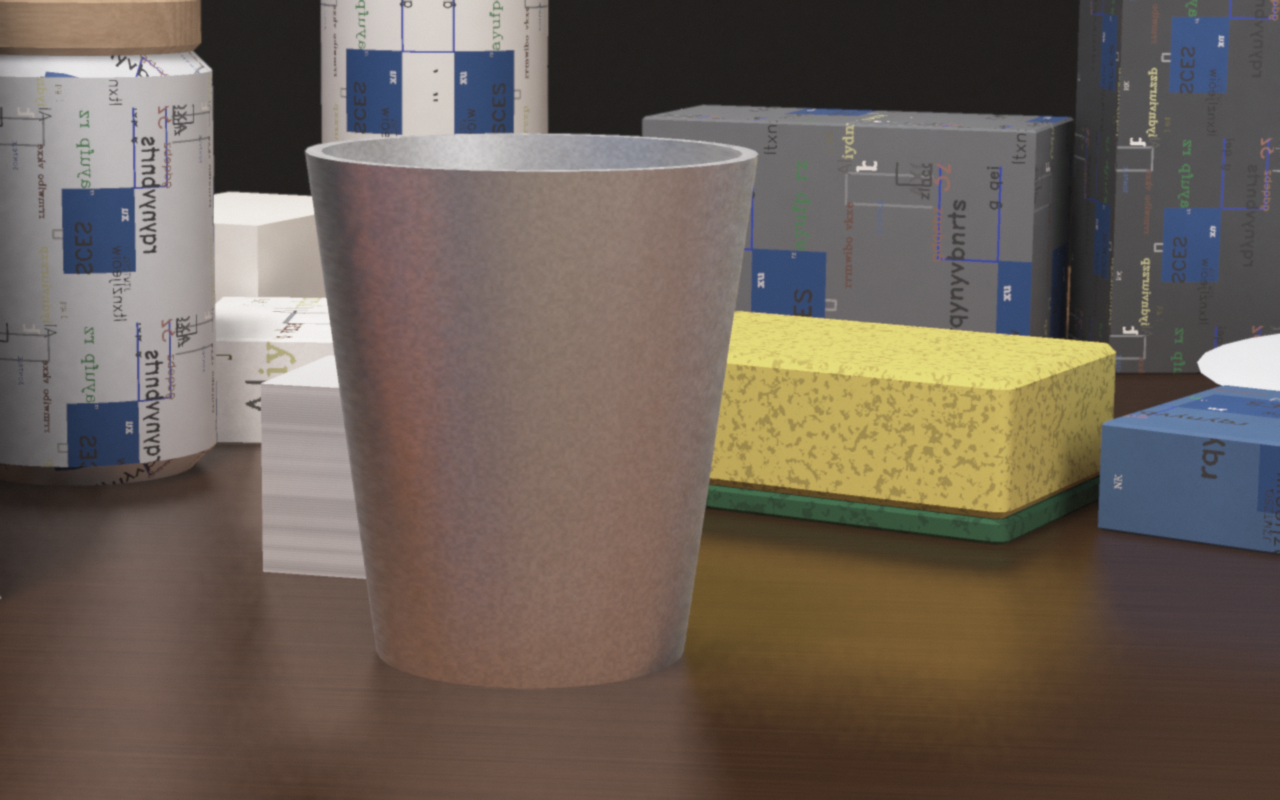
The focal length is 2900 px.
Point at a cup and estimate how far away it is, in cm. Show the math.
Position in the image: (530, 390)
Endpoints: (342, 411), (719, 411)
Span in the image = 719 − 342 = 377 px
Physical span ≈ 7.2 cm
Distance from the camera = focal length × physical span / span in the image = 2900 × 7.2 / 377 = 55.4 cm
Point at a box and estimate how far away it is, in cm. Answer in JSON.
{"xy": [900, 215], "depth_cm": 91.9}
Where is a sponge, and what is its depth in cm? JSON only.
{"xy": [909, 427], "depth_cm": 67.8}
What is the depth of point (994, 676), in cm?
55.7
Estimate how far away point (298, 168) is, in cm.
452.3
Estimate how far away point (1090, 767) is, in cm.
49.8
